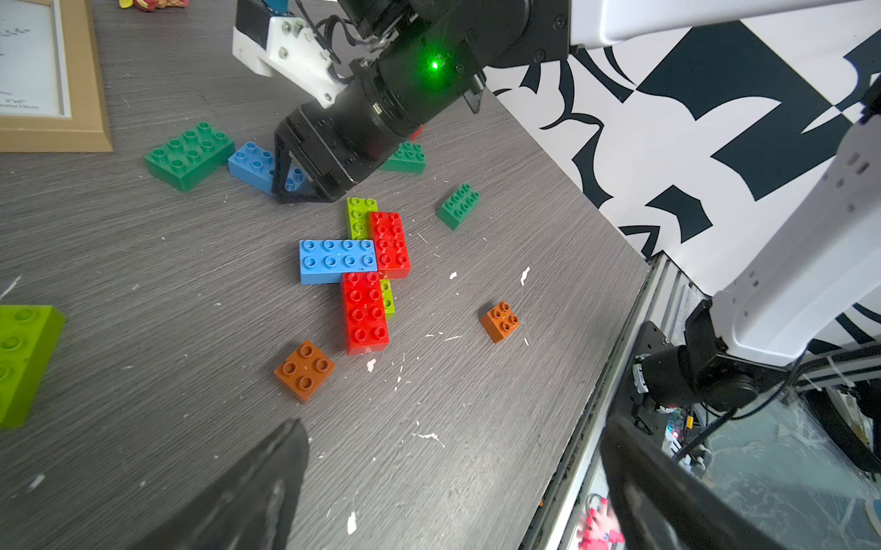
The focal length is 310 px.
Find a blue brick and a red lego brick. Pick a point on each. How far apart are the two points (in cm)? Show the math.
Blue brick: pixel (328, 258), depth ~ 26.8 cm
Red lego brick: pixel (387, 228), depth ~ 31.2 cm
Offset in the image plane ~ 5.2 cm
Depth offset = 31.2 - 26.8 = 4.4 cm
Distance = sqrt(offset in the image plane**2 + depth offset**2) = sqrt(5.2**2 + 4.4**2) = 6.8 cm
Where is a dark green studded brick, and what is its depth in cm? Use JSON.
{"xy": [457, 207], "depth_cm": 40.4}
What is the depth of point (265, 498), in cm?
8.1
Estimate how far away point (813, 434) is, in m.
0.54
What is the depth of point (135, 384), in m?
0.21
